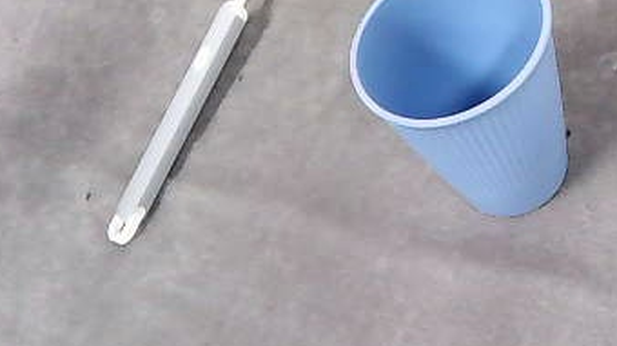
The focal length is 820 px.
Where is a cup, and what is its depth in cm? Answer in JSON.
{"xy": [467, 82], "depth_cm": 40.0}
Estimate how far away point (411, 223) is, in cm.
42.3
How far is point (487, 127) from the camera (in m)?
0.31
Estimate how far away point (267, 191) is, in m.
0.46
